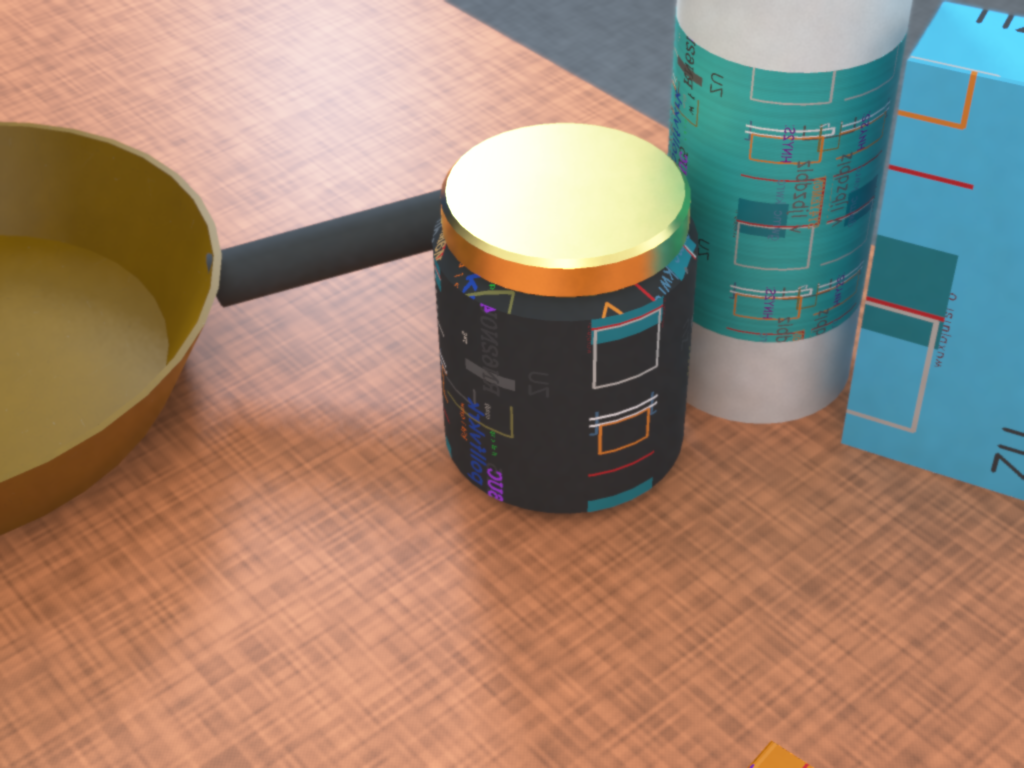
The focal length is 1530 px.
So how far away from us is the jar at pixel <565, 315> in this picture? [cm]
It's about 47.9 centimetres away.
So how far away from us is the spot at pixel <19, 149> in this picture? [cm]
It's about 66.3 centimetres away.
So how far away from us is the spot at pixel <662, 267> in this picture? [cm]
It's about 48.6 centimetres away.
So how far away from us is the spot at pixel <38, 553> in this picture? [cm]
It's about 53.5 centimetres away.
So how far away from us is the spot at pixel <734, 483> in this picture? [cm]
It's about 55.5 centimetres away.
